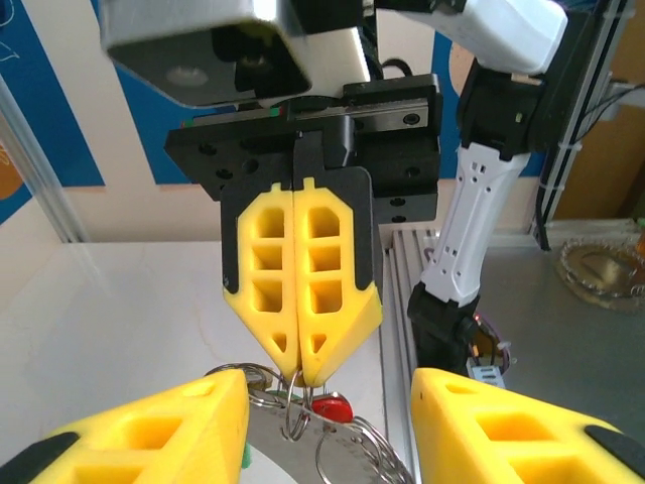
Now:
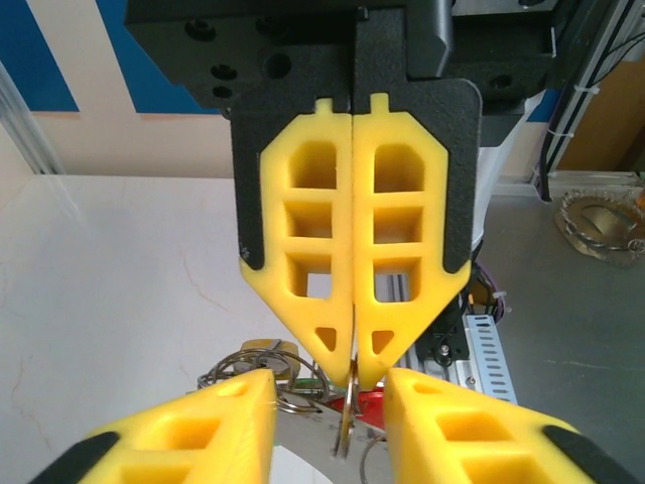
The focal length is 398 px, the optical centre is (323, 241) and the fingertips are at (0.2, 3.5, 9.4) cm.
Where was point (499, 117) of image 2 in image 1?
[422, 195]
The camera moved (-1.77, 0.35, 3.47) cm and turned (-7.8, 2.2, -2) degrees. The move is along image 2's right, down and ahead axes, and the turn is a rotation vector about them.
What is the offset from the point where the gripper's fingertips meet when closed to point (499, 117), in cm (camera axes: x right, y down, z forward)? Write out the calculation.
Match in image 1: (422, 195)
Lens distortion: small
Corrected for the turn = (422, 195) rotated by (7.8, -2.2, 2) degrees = (411, 143)
Parallax in x = 411 - 499 = -88 px
Pixels from centre = 411 - 323 = 88 px
Depth = (focal length · move right - pixels from centre · move ahead) / parallax = (398 · (-1.77) - 88 · 3.47) / (-88) = (-704.46 - 305.36) / (-88) = -1009.82 / (-88) = 11.5 cm
Right of the camera = (x - centre x) · depth / focal length = (499 - 323) · 11.5 / 398 = 5.1 cm
Down from the camera = (y - centre y) · depth / focal length = (117 - 241) · 11.5 / 398 = -3.6 cm
Offset = (right, down, depth) - fingertips = (5.1, -3.6, 11.5) - (0.2, 3.5, 9.4) = (4.9, -7.1, 2.1) cm
If I closed now, would that point be between the fingertips? no
